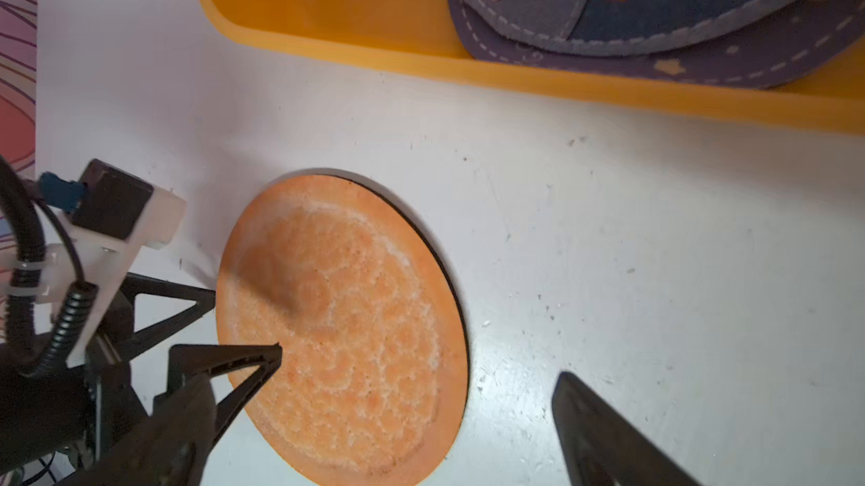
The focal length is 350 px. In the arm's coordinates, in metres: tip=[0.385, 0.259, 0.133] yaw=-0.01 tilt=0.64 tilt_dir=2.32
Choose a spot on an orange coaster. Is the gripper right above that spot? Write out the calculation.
Orange coaster: at (332, 284)
Where the gripper would land: (487, 287)
Gap right in the picture ≈ -0.110 m
Gap up in the picture ≈ -0.013 m
Picture right, in the arm's axes = (cos(yaw), sin(yaw)) = (cos(-0.01), sin(-0.01)) = (1.000, -0.010)
Picture up, in the arm's axes = (-sin(yaw), cos(yaw)) = (0.010, 1.000)
Move = gap right × picture right + gap up × picture up = -0.110 × (1.000, -0.010) + (-0.013) × (0.010, 1.000) = (-0.110, -0.012) m
Target = tip + move = (0.385, 0.259) + (-0.110, -0.012) = (0.275, 0.247) m
Distance to move = √((-0.110)² + (-0.012)²) = 0.111 m
Lined up (within 0.02 m)? 0.111 ≥ 0.02, so no
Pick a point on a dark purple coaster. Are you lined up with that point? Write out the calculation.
Dark purple coaster: at (768, 53)
Where the gripper would land: (487, 287)
Gap right in the picture ≈ 0.107 m
Gap up in the picture ≈ 0.099 m
Picture right, in the arm's axes = (cos(yaw), sin(yaw)) = (cos(-0.01), sin(-0.01)) = (1.000, -0.010)
Picture up, in the arm's axes = (-sin(yaw), cos(yaw)) = (0.010, 1.000)
Move = gap right × picture right + gap up × picture up = 0.107 × (1.000, -0.010) + 0.099 × (0.010, 1.000) = (0.108, 0.098) m
Target = tip + move = (0.385, 0.259) + (0.108, 0.098) = (0.493, 0.357) m
Distance to move = √(0.108² + 0.098²) = 0.146 m
Lined up (within 0.02 m)? 0.146 ≥ 0.02, so no
